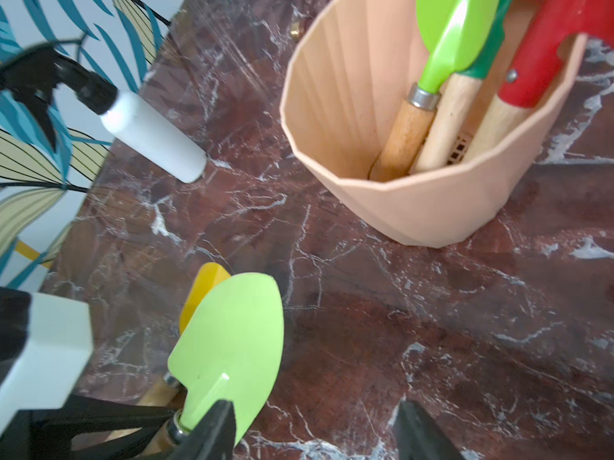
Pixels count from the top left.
How much approach distance remains between the fingertips and the lime-green trowel at column 228, row 351 in mm? Leave out the unit.
68

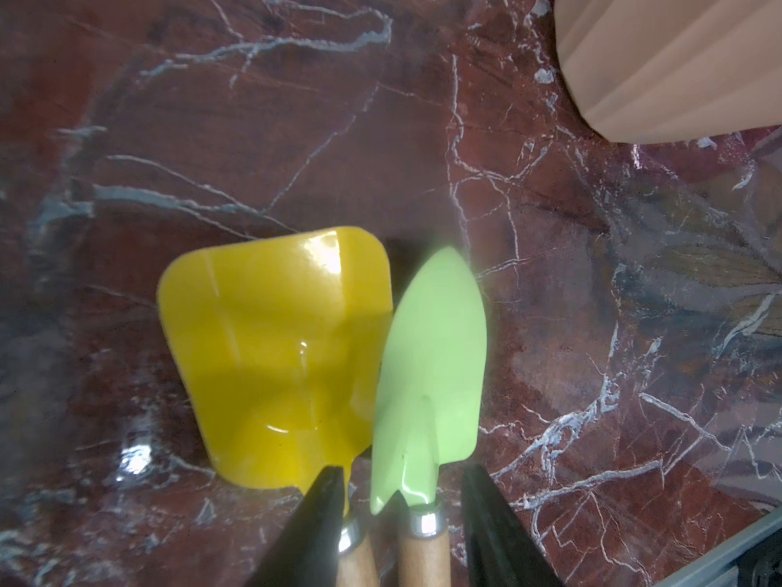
How much approach distance remains between the fingertips and the yellow shovel at column 276, row 310 in mm? Leave out the unit.
32

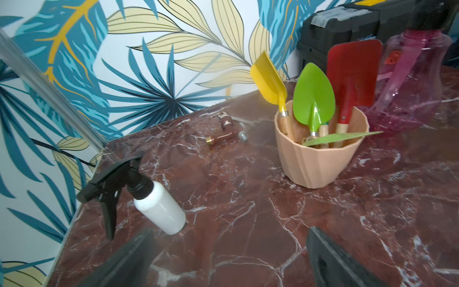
How much approach distance remains between the fingertips and the yellow shovel at column 265, row 75 in mm? Leave out the unit.
251

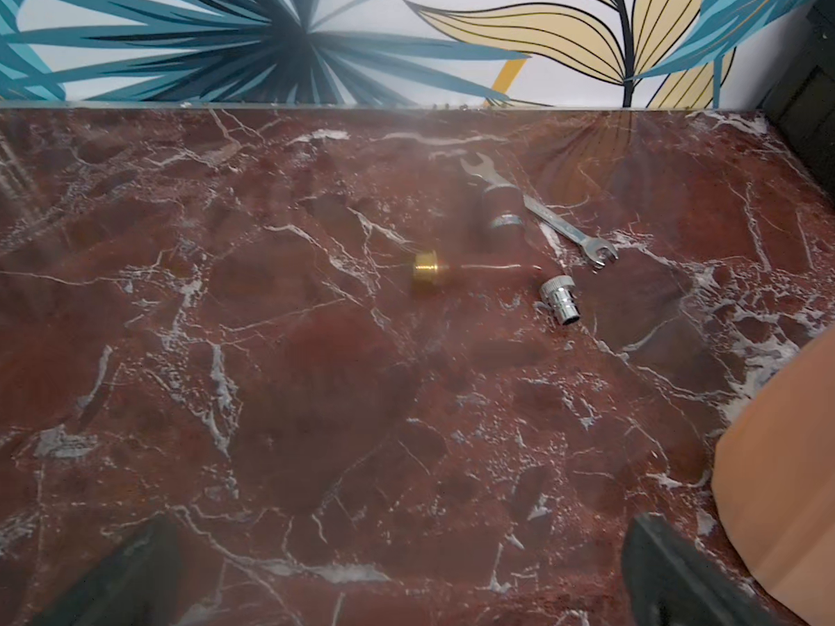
How much approach distance remains between the fingertips and the wrench at column 601, row 253 in mm? Leave out the unit.
273

